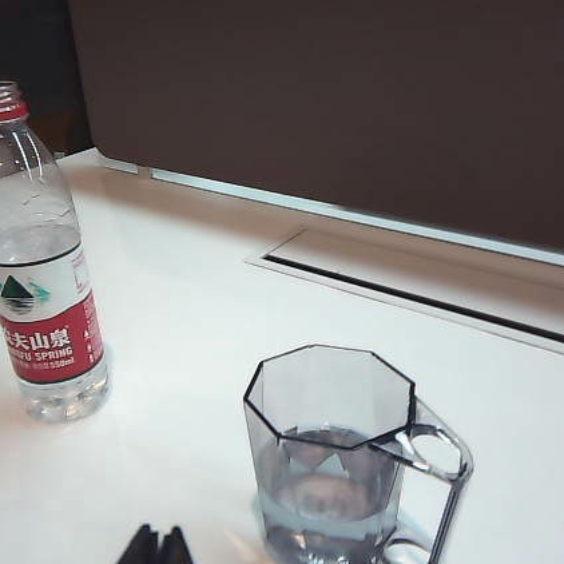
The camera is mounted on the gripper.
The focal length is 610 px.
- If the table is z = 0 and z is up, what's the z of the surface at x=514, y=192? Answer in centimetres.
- It's 7.0 cm up.
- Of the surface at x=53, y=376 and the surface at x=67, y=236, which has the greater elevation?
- It's the surface at x=67, y=236.
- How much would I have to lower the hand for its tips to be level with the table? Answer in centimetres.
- The drop is 20.5 cm.
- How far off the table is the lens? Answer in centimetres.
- The camera is at 28.6 cm.
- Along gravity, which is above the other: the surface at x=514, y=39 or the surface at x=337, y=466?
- The surface at x=514, y=39 is higher.
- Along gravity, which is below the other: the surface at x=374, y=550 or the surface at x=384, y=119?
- The surface at x=374, y=550 is lower.
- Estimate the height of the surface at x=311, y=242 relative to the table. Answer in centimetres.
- It's 0.0 cm up.
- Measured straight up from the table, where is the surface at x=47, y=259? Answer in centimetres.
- It's 12.8 cm up.
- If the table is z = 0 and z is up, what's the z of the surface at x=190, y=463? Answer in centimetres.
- It's 0.0 cm up.
